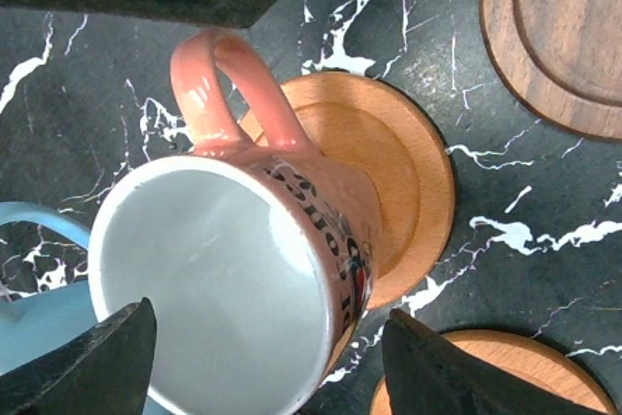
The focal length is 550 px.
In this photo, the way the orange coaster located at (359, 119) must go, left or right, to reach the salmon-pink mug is left.
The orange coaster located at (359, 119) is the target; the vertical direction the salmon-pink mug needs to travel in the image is up.
